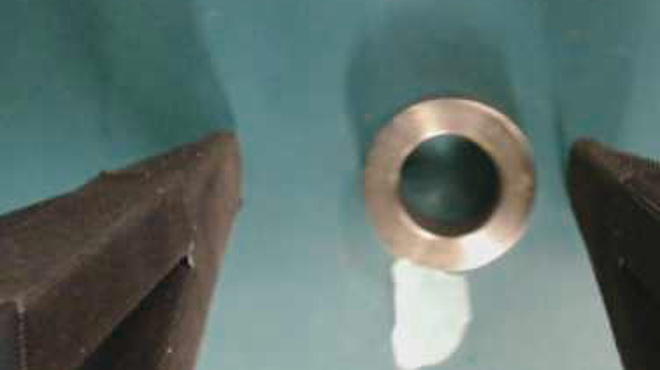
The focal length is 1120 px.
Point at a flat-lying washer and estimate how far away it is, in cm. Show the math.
Location: (446, 183)
Endpoints: (428, 266), (469, 101)
Size in the image = sqrt((469 - 428)^2 + (266 - 101)^2) = 170 px
Physical size ≈ 2.5 cm
Distance = focal length * physical size / size in the image = 1120 * 2.5 / 170 = 16.5 cm
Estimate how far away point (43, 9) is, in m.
0.164
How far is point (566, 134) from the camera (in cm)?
16.9
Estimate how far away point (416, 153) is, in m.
0.167
